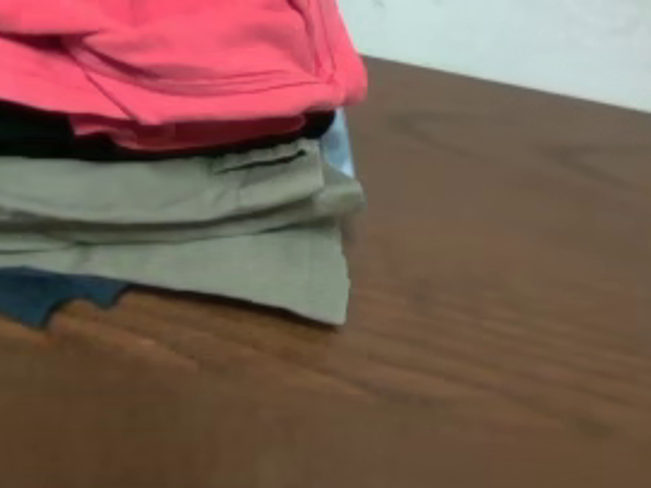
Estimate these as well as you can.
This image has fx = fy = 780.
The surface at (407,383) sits 33.9 cm from the camera.
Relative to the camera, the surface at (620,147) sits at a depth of 55.5 cm.
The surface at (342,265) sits 36.1 cm from the camera.
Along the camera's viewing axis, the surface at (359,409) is 32.2 cm out.
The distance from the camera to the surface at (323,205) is 35.0 cm.
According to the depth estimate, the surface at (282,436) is 30.5 cm from the camera.
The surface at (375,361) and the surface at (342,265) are 4.7 cm apart.
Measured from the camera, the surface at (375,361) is 34.4 cm away.
